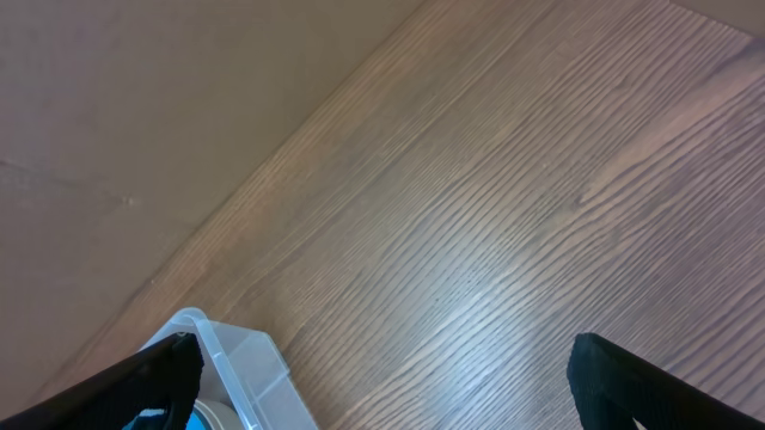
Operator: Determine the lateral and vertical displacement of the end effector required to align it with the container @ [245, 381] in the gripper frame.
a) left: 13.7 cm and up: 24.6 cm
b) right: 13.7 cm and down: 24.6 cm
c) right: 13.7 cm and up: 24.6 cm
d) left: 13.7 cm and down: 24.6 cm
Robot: d
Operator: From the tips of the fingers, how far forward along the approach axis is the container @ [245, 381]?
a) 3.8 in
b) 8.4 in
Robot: b
